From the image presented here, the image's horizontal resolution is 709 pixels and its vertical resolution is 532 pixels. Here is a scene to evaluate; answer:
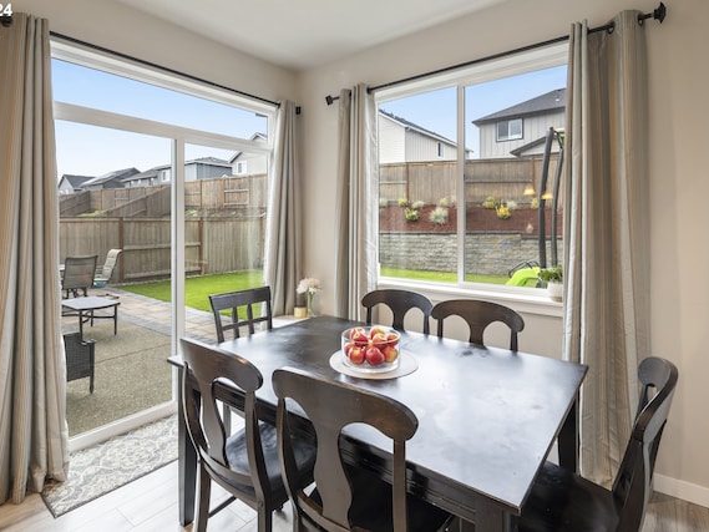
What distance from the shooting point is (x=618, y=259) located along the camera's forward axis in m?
2.18

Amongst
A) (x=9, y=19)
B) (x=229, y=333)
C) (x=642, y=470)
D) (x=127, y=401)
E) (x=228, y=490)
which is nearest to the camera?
(x=642, y=470)

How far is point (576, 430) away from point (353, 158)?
2.32 m

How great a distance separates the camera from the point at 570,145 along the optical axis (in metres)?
2.28

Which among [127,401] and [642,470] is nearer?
[642,470]

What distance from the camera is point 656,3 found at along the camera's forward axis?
6.92 ft

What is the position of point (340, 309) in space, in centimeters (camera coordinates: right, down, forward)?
(-11, 35, 329)

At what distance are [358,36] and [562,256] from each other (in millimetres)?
2148

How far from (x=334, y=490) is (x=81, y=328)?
2211 mm

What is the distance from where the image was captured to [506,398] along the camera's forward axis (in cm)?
150

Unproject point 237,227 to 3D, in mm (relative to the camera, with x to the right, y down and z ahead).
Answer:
(-993, -328, 3469)

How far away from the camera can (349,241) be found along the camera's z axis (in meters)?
3.27

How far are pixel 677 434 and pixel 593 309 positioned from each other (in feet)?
2.53

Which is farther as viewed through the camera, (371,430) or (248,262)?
(248,262)

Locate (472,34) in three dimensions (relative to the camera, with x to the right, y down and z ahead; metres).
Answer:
(0.79, -1.55, 2.74)

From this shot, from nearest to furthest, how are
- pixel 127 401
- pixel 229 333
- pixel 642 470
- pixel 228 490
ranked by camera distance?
pixel 642 470, pixel 228 490, pixel 127 401, pixel 229 333

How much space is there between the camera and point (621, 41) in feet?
6.95

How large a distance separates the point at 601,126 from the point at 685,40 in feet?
1.71

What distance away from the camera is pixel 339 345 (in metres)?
2.11

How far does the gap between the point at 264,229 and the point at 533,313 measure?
230 cm

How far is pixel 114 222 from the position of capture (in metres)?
2.71

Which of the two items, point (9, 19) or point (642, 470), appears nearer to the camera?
point (642, 470)

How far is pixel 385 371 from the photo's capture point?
173cm
